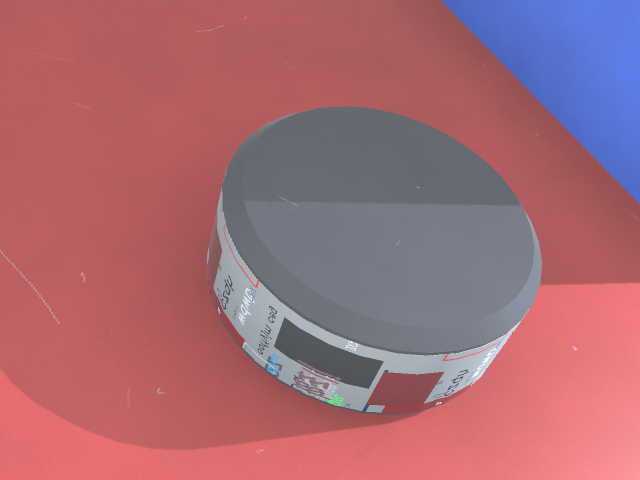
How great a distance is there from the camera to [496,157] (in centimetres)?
28.3

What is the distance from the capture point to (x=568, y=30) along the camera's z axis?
0.297 meters

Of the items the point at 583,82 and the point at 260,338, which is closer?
the point at 260,338

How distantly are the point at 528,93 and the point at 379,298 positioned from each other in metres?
0.177

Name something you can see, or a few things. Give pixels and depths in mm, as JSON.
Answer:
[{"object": "can", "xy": [369, 259], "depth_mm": 182}]

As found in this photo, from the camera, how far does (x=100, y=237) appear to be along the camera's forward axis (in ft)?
0.696

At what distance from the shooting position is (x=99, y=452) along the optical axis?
0.562ft

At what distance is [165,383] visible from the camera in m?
0.187

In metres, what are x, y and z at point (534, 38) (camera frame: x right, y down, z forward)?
(0.086, -0.081, 0.312)

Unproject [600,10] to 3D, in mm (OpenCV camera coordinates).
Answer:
(102, -83, 283)

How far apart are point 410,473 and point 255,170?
0.083 m

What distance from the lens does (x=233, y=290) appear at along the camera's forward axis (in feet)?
0.615

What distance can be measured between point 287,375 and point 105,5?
6.68 inches

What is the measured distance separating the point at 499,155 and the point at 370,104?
0.166 ft

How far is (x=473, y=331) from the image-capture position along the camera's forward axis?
0.177 meters

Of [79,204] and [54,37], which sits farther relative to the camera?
[54,37]

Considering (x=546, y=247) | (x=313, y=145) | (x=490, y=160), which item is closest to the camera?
(x=313, y=145)

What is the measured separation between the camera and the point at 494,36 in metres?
0.331
